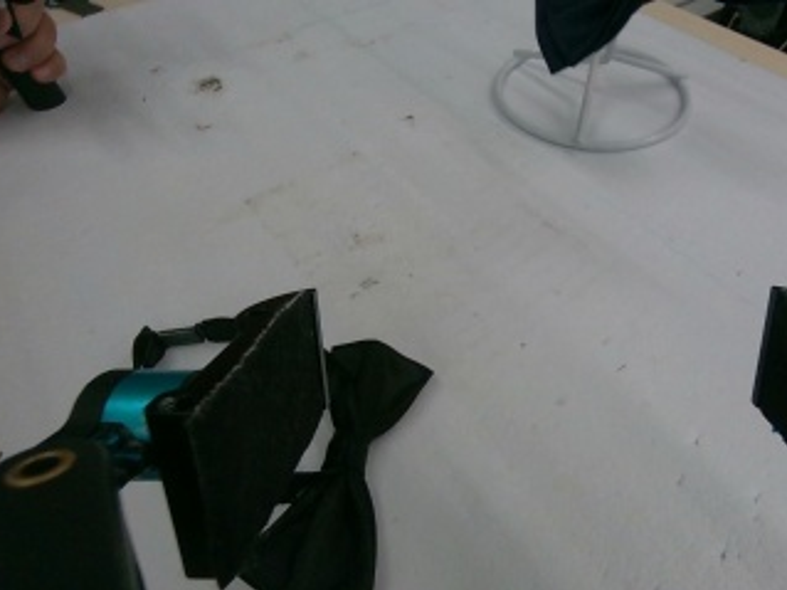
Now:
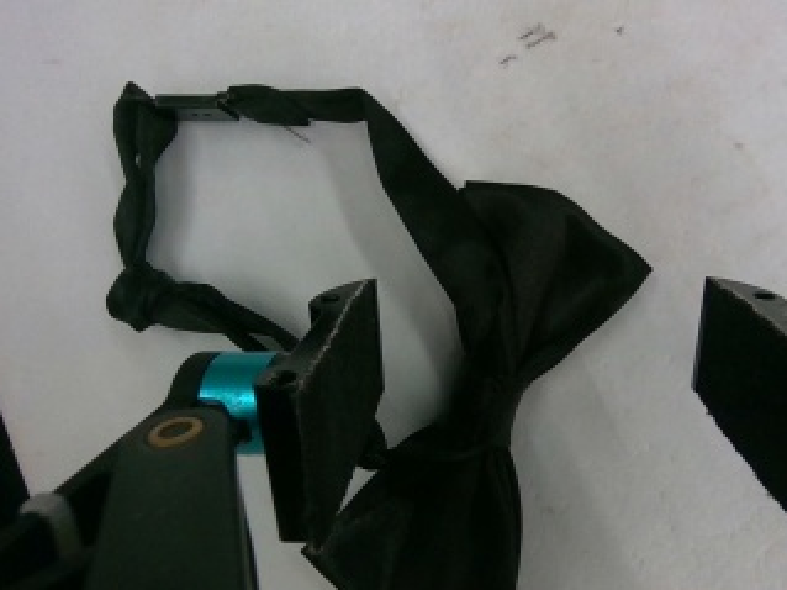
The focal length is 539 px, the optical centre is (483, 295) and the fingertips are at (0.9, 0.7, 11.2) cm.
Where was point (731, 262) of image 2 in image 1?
[480, 367]
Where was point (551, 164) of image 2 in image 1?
[379, 336]
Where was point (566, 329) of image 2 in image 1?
[389, 408]
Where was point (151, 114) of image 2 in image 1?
[154, 342]
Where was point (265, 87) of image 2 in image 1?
[222, 319]
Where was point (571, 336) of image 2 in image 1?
[393, 412]
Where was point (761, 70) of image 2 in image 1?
[482, 281]
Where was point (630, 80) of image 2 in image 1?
[417, 295]
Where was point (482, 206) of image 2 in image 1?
[340, 353]
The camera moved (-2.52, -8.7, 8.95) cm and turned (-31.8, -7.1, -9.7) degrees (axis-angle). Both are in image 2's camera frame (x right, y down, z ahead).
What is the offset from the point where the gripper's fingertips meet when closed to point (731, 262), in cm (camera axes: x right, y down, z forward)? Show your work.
Same point in image 1: (480, 367)
Lens distortion: small
With the camera's turn undone = (480, 367) rotated by (31.8, 7.1, 9.7) degrees = (566, 58)
Disparity in y = 58 - 262 = -204 px
Pixels from centre = 58 - 295 = -237 px
Depth = (focal length × move down - pixels from centre × move ahead) / disparity = (539 × (-8.7) - (-237) × 8.95) / (-204) = (-4689.3 - (-2121.15)) / (-204) = -2568.15 / (-204) = 12.6 cm
Right of the camera = (x - centre x) × depth / focal length = (731 - 483) × 12.6 / 539 = 5.8 cm
Down from the camera = (y - centre y) × depth / focal length = (262 - 295) × 12.6 / 539 = -0.8 cm
From the fingertips = (right, down, depth) - fingertips = (5.8, -0.8, 12.6) - (0.9, 0.7, 11.2) = (4.9, -1.5, 1.4) cm
Would the fingertips close on that exact spot? no
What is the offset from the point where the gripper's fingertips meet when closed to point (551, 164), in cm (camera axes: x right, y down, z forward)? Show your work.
Same point in image 1: (379, 336)
Lens distortion: small
With the camera's turn undone = (379, 336) rotated by (31.8, 7.1, 9.7) degrees = (461, 3)
Disparity in y = 3 - 164 = -161 px
Pixels from centre = 3 - 295 = -292 px
Depth = (focal length × move down - pixels from centre × move ahead) / disparity = (539 × (-8.7) - (-292) × 8.95) / (-161) = (-4689.3 - (-2613.4)) / (-161) = -2075.9 / (-161) = 12.9 cm
Right of the camera = (x - centre x) × depth / focal length = (551 - 483) × 12.9 / 539 = 1.6 cm
Down from the camera = (y - centre y) × depth / focal length = (164 - 295) × 12.9 / 539 = -3.1 cm
From the fingertips = (right, down, depth) - fingertips = (1.6, -3.1, 12.9) - (0.9, 0.7, 11.2) = (0.7, -3.8, 1.7) cm
Would the fingertips close on that exact spot? no
